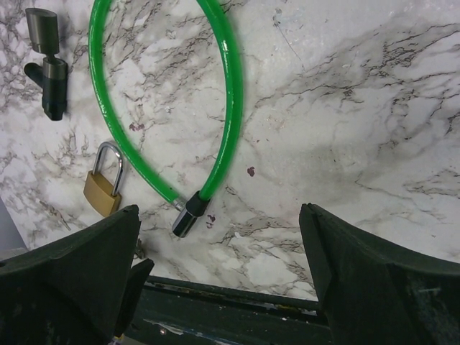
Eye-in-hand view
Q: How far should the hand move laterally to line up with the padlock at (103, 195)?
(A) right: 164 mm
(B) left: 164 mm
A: (B)
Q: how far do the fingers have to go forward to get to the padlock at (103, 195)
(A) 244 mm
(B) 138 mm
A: (B)
